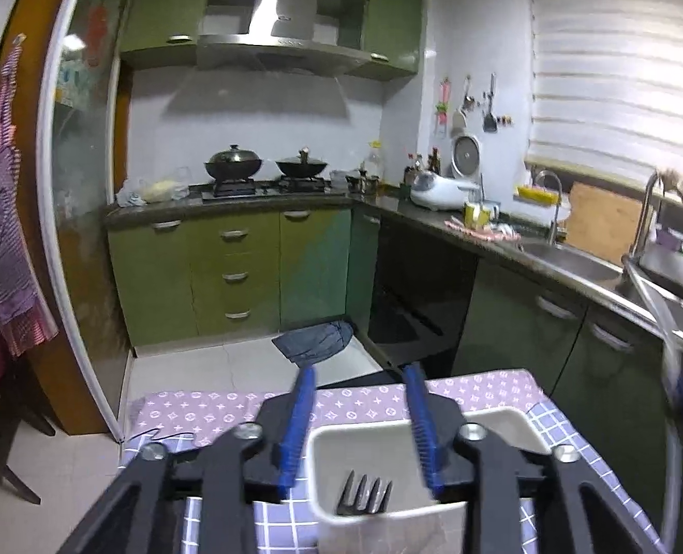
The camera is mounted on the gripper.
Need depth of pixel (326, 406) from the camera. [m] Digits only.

0.39

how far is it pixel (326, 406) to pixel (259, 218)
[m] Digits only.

1.27

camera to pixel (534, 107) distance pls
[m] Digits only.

1.21

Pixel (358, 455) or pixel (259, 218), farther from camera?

pixel (259, 218)

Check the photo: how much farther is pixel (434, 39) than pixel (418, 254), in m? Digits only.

0.34

